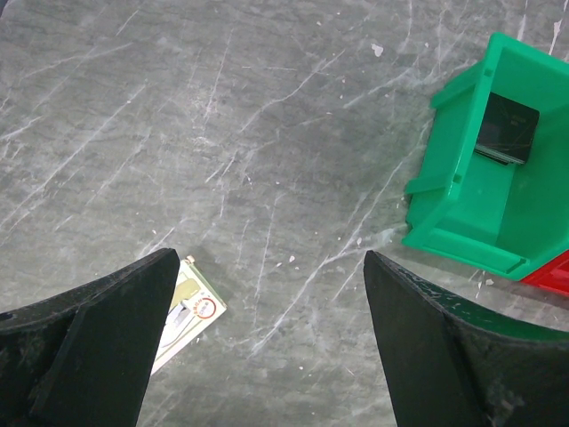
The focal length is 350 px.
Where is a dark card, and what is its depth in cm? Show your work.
Pixel: (507, 129)
Edges: (499, 161), (515, 101)
Apparent size = √((515 − 499)² + (161 − 101)²) = 62 px
Physical size ≈ 6.0 cm
Distance = focal length × physical size ÷ apparent size = 350 × 6.0 ÷ 62 = 33.9 cm
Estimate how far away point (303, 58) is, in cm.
33.4
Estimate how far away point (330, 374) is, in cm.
32.8
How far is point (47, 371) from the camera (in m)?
0.073
